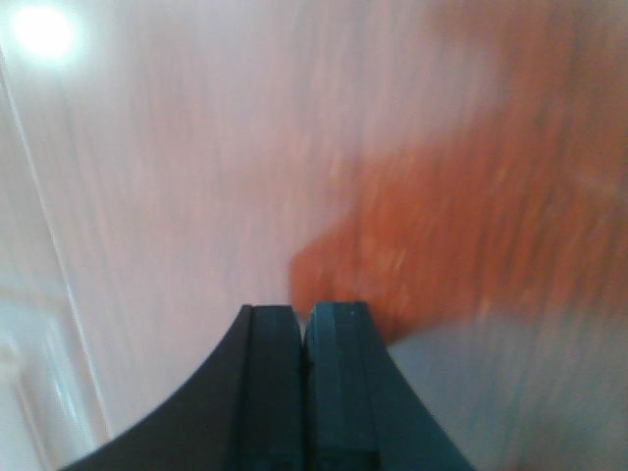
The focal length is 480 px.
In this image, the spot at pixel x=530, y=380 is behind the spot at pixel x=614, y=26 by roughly 31 millimetres.
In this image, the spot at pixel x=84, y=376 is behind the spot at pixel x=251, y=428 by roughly 107 millimetres.
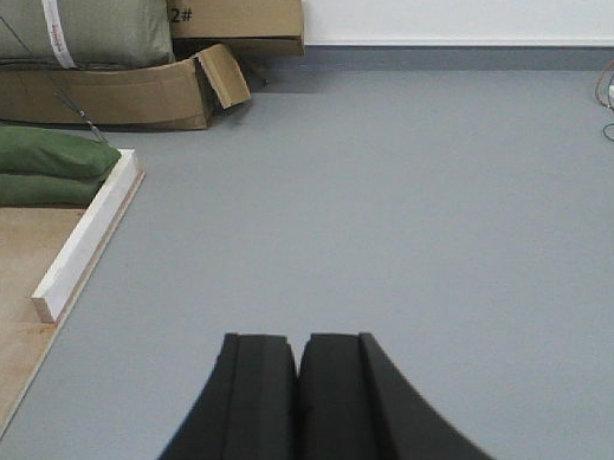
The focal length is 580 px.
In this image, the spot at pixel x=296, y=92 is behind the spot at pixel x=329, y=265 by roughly 848 millimetres.
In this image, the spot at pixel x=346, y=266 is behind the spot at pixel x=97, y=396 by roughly 309 millimetres.
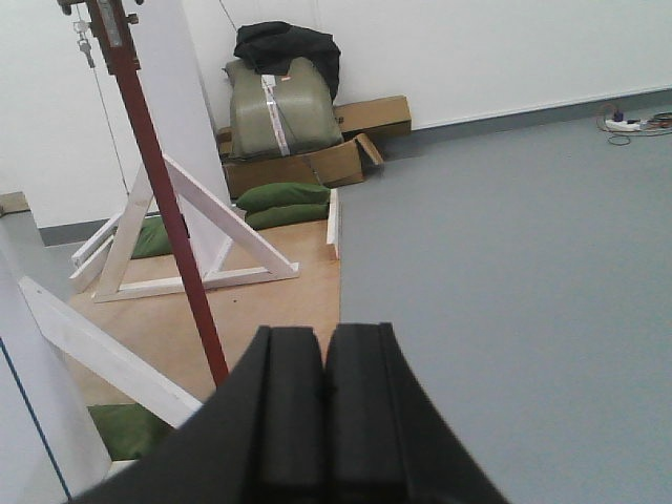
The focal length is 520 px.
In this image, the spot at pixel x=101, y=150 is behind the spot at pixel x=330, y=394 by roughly 2577 millimetres.
